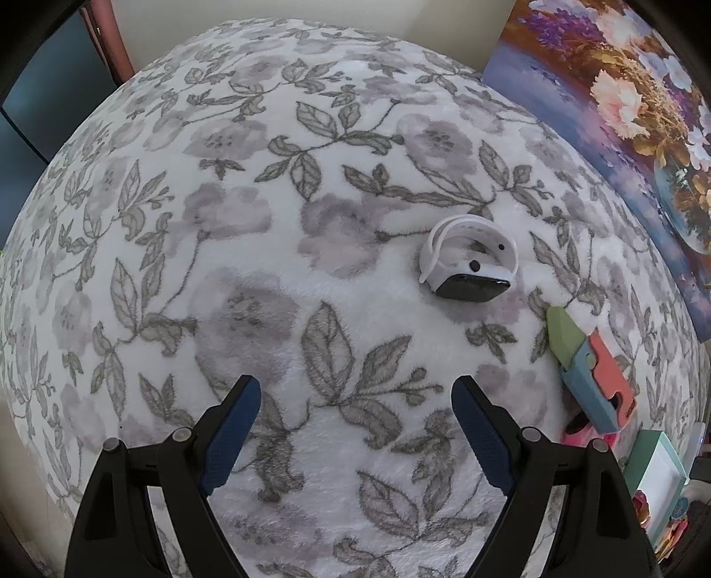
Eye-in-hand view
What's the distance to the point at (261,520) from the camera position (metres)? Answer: approx. 0.114 m
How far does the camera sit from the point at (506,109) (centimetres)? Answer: approx. 20.5 cm
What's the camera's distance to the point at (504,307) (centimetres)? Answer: approx. 15.2 cm
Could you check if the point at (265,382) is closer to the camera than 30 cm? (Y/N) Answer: Y
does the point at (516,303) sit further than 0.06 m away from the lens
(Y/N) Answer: Y
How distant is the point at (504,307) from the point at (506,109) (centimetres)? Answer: approx. 23.3 cm
